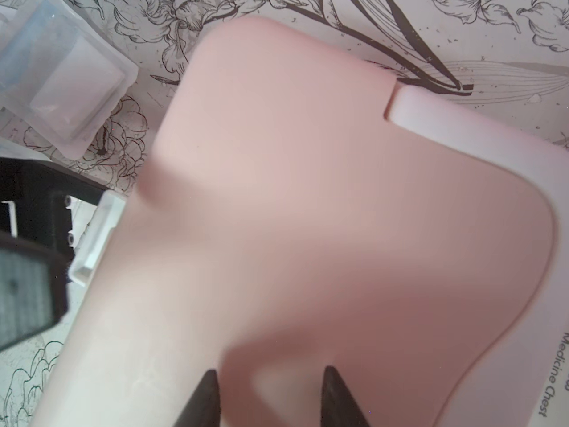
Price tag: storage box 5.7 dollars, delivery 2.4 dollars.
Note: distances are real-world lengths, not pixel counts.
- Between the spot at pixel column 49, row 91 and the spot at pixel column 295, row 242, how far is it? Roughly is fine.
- 0.28 metres.
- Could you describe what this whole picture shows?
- A pale pink and white plastic box lies on a surface covered with a black line drawing of flowers and leaves. Dark gripper parts come in from the left and the bottom edge. A small clear plastic container sits nearby.
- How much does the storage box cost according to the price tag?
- The storage box costs 5.7 dollars.
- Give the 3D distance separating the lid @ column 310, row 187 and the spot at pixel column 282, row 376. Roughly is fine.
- 0.06 metres.
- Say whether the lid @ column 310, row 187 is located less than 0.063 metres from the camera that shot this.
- No.
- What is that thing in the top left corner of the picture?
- It is a small clear plastic container.
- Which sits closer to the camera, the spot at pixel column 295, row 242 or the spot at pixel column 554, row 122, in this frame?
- The spot at pixel column 295, row 242.
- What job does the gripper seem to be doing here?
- Handling a plastic medicine box
